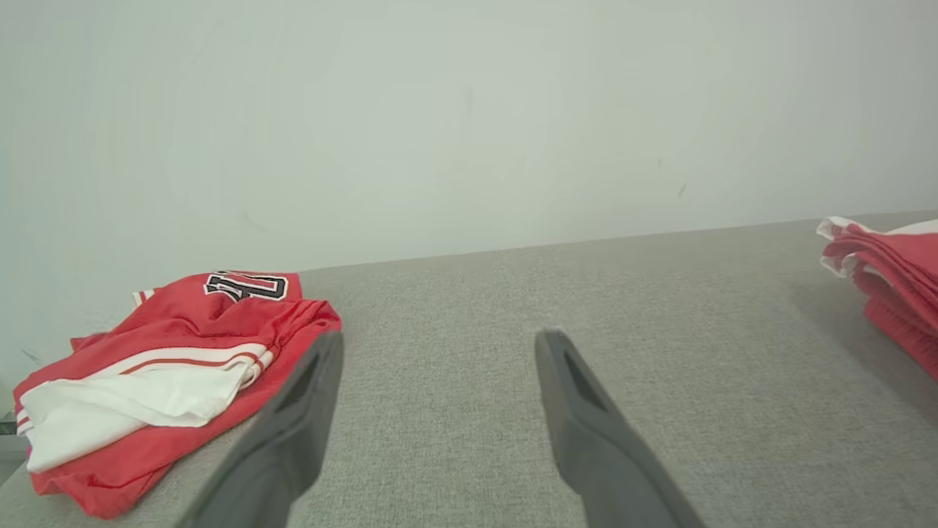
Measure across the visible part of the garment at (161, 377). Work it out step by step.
Real size ≈ 21.4 cm
Opposite edges: (31, 477), (295, 276)
Apparent size = √((295 − 31)² + (477 − 276)²) = 332 px
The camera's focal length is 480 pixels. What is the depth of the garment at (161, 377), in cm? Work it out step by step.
Depth = focal length × real size / apparent size = 480 × 21.4 / 332 = 30.9 cm
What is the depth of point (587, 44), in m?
0.543
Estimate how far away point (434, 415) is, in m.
0.277
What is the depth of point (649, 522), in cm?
7.2
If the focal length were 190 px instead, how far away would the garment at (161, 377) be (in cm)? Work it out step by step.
Depth = focal length × real size / apparent size = 190 × 21.4 / 332 = 12.2 cm
